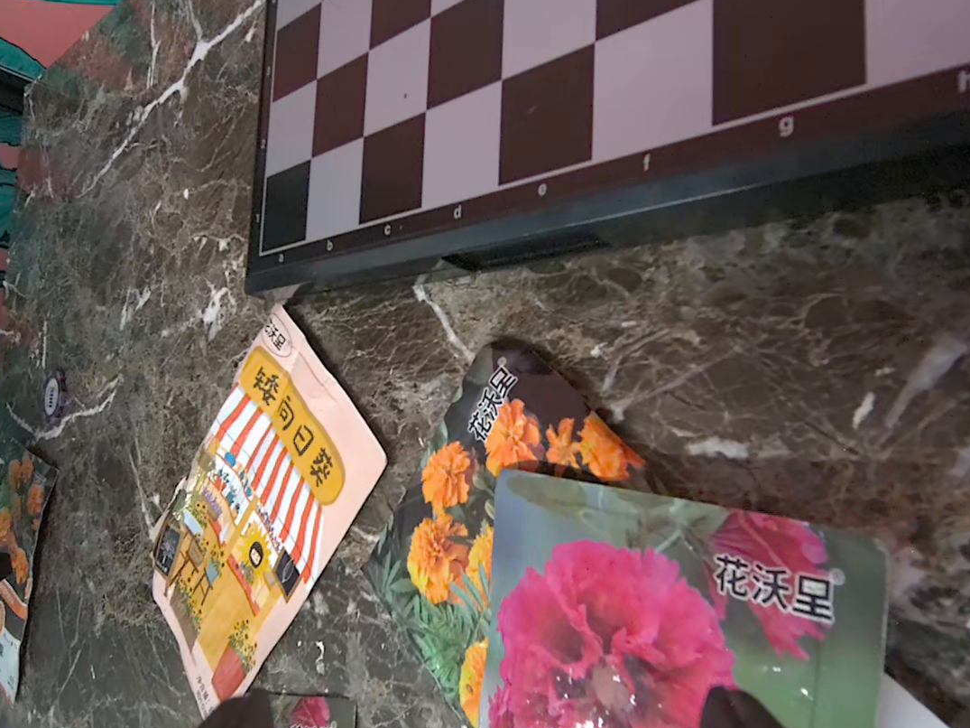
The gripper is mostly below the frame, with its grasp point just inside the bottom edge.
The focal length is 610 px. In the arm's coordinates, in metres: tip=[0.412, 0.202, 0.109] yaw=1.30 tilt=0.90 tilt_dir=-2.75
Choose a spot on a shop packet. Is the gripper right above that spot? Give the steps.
Shop packet: at (660, 600)
Where the gripper would land: (671, 645)
Offset right in the image ≈ -0.002 m
Offset up in the image ≈ 0.011 m
Image right, in the arm's axes = (cos(yaw), sin(yaw)) = (cos(1.30), sin(1.30)) = (0.267, 0.964)
Image up, in the arm's axes = (-sin(yaw), cos(yaw)) = (-0.964, 0.267)
Move = offset right · image right + offset up · image up = -0.002 · (0.267, 0.964) + 0.011 · (-0.964, 0.267) = (-0.011, 0.001) m
Goal = tip + move = (0.412, 0.202) + (-0.011, 0.001) = (0.401, 0.203) m
Length of the move = √((-0.011)² + 0.001²) = 0.011 m
Lined up (within 0.02 m)? 0.011 < 0.02, so yes
